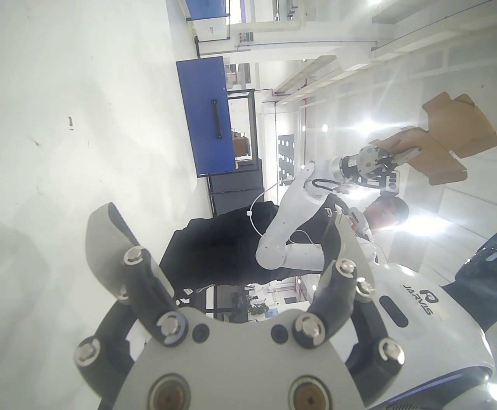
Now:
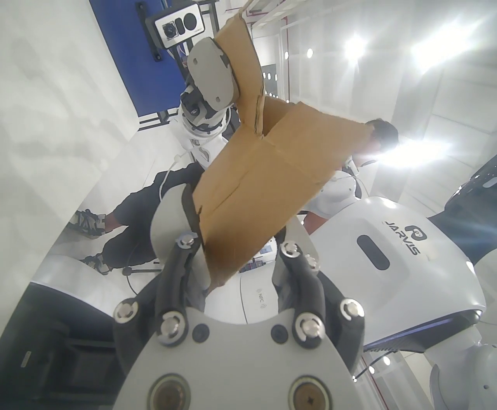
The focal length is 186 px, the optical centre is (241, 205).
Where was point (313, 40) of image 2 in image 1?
[328, 117]
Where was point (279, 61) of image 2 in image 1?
[297, 132]
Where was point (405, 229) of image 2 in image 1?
[420, 292]
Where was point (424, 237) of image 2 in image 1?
[436, 300]
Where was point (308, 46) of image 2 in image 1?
[323, 122]
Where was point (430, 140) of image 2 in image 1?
[444, 211]
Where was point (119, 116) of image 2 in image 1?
[188, 177]
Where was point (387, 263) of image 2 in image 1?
[406, 321]
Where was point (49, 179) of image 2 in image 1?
[159, 222]
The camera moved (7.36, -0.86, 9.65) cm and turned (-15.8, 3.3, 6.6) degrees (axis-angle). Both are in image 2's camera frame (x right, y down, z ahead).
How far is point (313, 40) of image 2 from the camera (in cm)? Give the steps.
In image 1: (328, 117)
Lens distortion: too large to triangulate
Depth ≈ 509.5 cm
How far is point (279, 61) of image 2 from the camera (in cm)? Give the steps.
In image 1: (297, 132)
Lens distortion: too large to triangulate
Depth ≈ 620.4 cm
